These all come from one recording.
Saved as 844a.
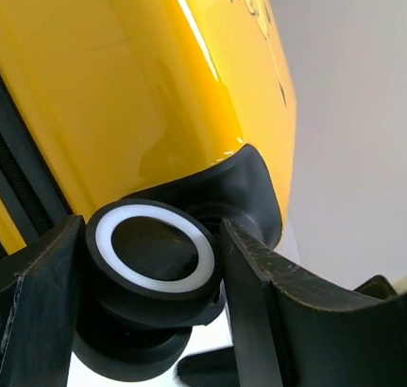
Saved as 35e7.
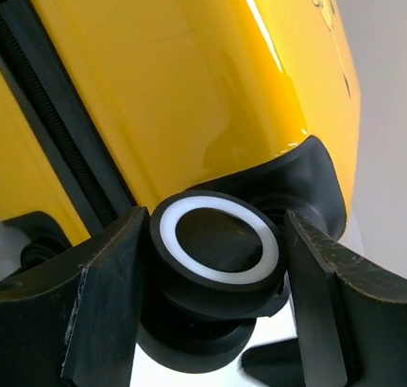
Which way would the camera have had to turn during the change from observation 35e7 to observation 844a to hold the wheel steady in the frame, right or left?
left
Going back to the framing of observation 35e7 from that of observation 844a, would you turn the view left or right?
left
